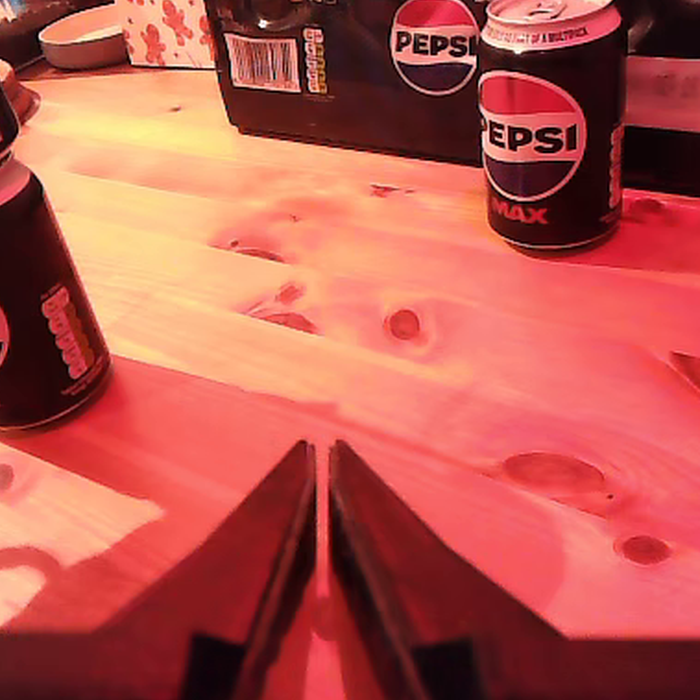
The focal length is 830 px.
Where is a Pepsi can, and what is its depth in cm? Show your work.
Position in the image: (551, 37)
Edges: (481, 115), (621, 115)
Apparent span = 621 - 481 = 140 px
Real span ≈ 6.1 cm
Depth = focal length · real span / apparent span = 830 · 6.1 / 140 = 36.2 cm
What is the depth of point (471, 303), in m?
0.392
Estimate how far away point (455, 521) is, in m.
0.289
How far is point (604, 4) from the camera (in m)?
0.357
